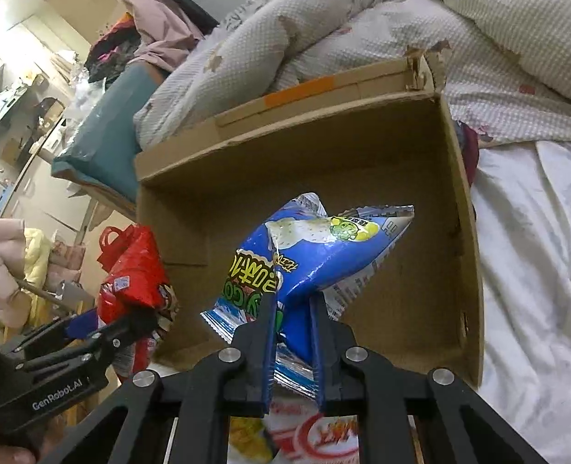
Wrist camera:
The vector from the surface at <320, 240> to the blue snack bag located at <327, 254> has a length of 1 centimeter.
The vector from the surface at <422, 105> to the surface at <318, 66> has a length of 31 centimeters.
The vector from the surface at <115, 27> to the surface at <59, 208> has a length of 195 centimeters.
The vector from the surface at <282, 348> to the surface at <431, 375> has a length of 6 centimeters.
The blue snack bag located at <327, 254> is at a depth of 13 centimeters.
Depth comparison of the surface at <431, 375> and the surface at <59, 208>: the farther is the surface at <59, 208>.
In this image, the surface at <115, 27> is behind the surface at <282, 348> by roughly 63 centimeters.
